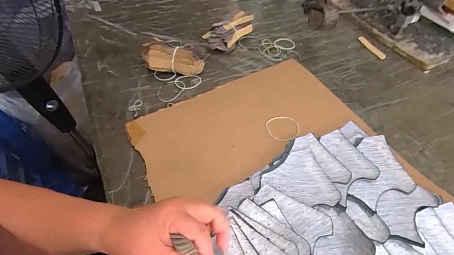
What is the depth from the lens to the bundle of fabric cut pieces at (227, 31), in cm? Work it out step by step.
Edge pixels: (212, 49), (252, 14)
Real size across the view ≈ 12.1 cm
Apparent size = sqrt((252 - 212)^2 + (49 - 14)^2) = 53 px
Focal length ≈ 280 px
Depth = focal length * real size / apparent size = 280 * 12.1 / 53 = 63.9 cm
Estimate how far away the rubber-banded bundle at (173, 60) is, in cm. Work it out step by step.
Edge pixels: (141, 54), (204, 64)
Real size across the view ≈ 12.9 cm
Apparent size = sqrt((204 - 141)^2 + (64 - 54)^2) = 64 px
Depth = focal length * real size / apparent size = 280 * 12.9 / 64 = 56.4 cm
